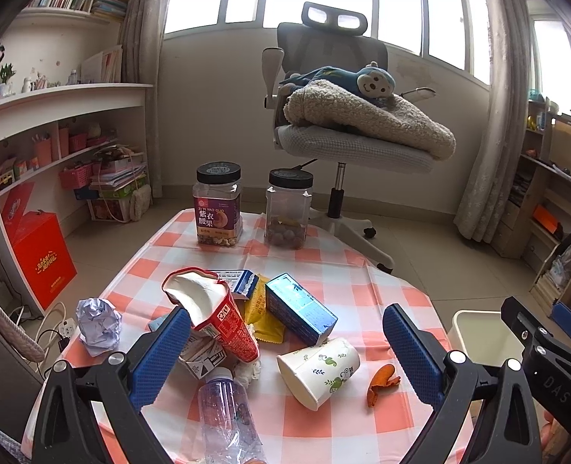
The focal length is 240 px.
Do you think pixel 255,304 or pixel 188,250 is closer to the camera?
Pixel 255,304.
Do you think pixel 98,193 or pixel 275,204 is closer to the camera?
Pixel 275,204.
Do you think pixel 174,153 or pixel 304,42 is closer to the camera?
Pixel 304,42.
Work out how far pixel 275,367 is from the camera's viewpoint. Use m.
0.274 m.
Estimate how far pixel 98,193 lies from pixel 174,153 in the physical scene. Use m.
0.526 m.
